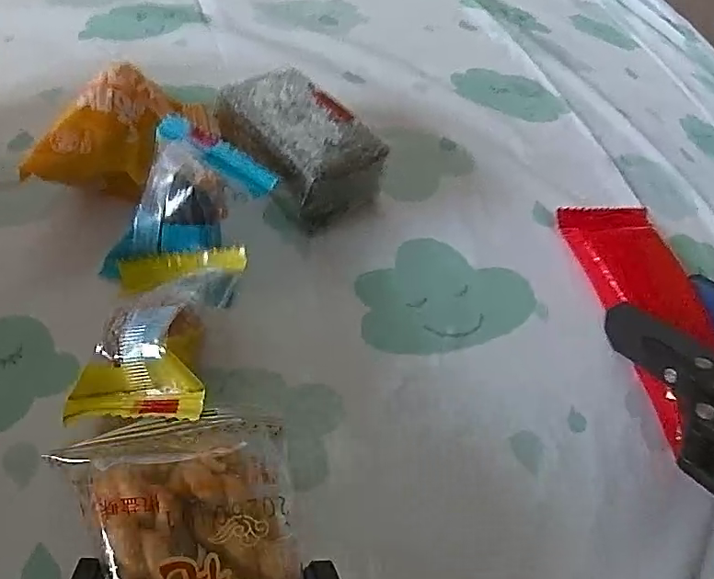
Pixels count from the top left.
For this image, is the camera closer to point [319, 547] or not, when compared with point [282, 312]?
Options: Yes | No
Yes
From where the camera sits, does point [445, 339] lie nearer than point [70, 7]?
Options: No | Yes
Yes
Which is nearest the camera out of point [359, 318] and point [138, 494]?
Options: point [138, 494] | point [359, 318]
point [138, 494]
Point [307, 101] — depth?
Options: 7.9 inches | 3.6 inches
7.9 inches
